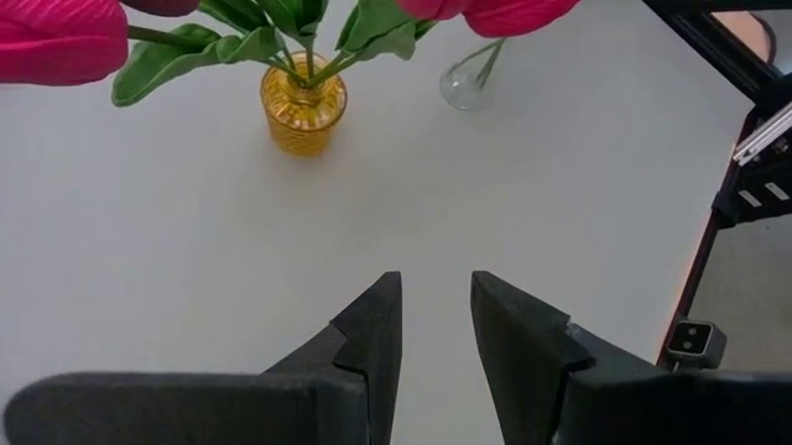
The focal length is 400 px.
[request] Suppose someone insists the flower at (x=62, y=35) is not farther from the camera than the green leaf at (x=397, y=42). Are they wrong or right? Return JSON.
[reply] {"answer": "right"}
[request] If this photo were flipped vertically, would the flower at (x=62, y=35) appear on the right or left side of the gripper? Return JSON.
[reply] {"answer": "left"}
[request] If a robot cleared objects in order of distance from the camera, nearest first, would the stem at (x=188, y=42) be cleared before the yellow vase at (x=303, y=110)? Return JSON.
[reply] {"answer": "yes"}
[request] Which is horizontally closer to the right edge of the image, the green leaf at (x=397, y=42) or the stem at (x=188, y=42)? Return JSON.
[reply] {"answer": "the green leaf"}
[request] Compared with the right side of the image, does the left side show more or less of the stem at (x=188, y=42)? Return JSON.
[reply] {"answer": "more"}
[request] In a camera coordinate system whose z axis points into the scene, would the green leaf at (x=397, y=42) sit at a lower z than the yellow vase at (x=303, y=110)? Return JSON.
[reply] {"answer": "yes"}
